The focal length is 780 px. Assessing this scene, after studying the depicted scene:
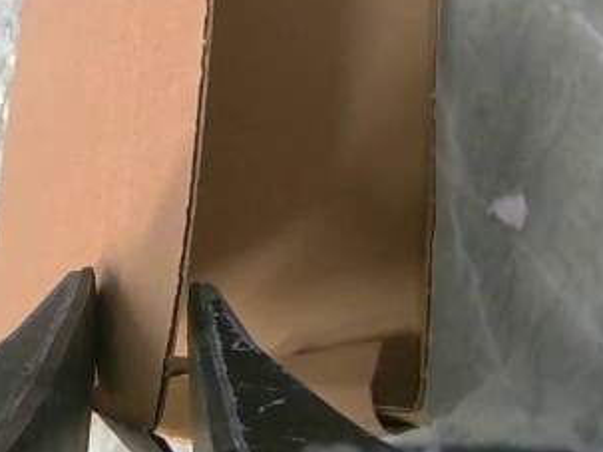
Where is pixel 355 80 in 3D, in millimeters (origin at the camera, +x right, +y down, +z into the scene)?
(16, -46, 248)

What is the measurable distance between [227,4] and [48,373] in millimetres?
196

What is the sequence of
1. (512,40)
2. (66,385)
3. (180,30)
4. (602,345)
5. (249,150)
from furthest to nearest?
(249,150) → (512,40) → (602,345) → (180,30) → (66,385)

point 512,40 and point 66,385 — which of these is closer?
point 66,385

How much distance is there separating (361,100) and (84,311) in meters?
0.144

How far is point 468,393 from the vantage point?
0.727 ft

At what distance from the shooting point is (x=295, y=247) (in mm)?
246

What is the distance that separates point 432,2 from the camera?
0.801 feet

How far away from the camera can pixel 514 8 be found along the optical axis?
0.777 feet

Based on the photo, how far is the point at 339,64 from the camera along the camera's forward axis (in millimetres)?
250

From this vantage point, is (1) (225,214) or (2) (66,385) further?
(1) (225,214)

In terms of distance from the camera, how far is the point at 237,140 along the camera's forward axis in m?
0.257

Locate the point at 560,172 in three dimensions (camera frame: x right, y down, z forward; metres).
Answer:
(0.069, -0.015, 0.224)

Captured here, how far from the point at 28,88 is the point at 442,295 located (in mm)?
135

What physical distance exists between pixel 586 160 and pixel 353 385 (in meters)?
0.088

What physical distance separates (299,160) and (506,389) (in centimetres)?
9.0

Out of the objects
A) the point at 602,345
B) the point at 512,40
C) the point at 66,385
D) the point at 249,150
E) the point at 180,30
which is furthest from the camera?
the point at 249,150

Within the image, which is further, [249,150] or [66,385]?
[249,150]

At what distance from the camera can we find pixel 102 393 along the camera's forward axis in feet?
0.290

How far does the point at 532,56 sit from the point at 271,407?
17.3 centimetres

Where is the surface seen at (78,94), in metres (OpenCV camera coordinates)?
(-0.054, -0.032, 0.184)

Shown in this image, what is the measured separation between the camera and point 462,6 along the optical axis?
0.242 m

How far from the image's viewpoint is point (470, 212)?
0.230 metres
